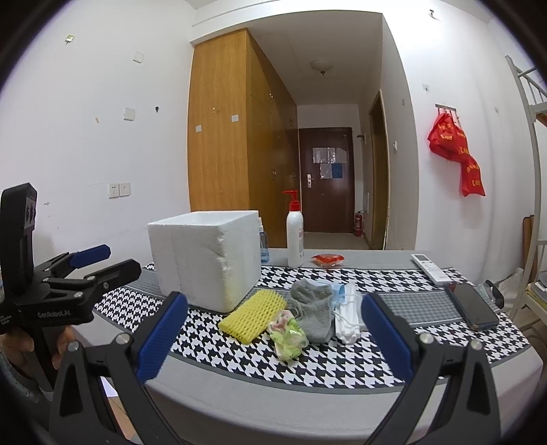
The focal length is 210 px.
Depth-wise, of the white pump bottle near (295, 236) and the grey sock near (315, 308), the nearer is the grey sock.
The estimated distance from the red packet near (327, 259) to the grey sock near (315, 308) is 0.245 meters.
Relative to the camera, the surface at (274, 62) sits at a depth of 2.010 meters.
